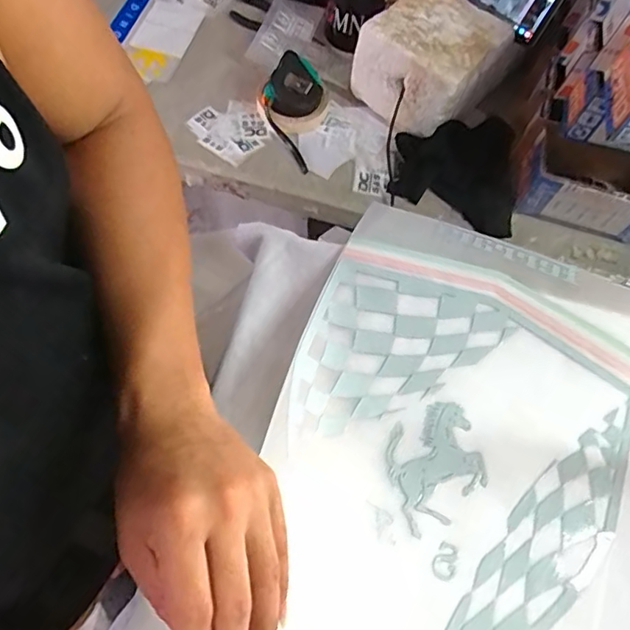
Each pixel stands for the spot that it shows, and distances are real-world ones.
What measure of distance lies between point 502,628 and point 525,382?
175 millimetres

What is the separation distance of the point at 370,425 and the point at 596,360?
7.99 inches

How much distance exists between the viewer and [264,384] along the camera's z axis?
46.7cm

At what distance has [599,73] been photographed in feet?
1.883

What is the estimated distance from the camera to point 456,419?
44.3 centimetres

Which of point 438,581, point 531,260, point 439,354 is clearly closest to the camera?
point 438,581

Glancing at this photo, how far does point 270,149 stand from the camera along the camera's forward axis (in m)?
0.690

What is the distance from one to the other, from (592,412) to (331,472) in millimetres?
218

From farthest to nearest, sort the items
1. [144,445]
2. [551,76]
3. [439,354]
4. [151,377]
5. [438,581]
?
[551,76] → [439,354] → [438,581] → [151,377] → [144,445]

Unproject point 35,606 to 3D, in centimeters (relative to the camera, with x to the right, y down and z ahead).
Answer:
(-21.2, 21.9, 42.8)

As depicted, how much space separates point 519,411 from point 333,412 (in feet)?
0.491

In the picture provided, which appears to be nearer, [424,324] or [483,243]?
[424,324]

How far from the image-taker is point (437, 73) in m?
0.625

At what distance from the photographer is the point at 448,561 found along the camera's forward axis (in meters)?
0.401

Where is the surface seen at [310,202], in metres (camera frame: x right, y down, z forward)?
(-0.005, -0.139, 0.677)

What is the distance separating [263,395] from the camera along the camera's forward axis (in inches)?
18.25

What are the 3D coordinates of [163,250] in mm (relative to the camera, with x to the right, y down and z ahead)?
(-96, -41, 346)

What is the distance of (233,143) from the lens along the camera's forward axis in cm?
68.5

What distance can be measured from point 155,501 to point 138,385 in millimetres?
76

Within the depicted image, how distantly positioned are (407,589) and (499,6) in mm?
654

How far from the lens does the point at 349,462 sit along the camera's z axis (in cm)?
41.1

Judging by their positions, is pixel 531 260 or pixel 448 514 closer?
pixel 448 514

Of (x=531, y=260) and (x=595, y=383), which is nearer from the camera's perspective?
(x=595, y=383)
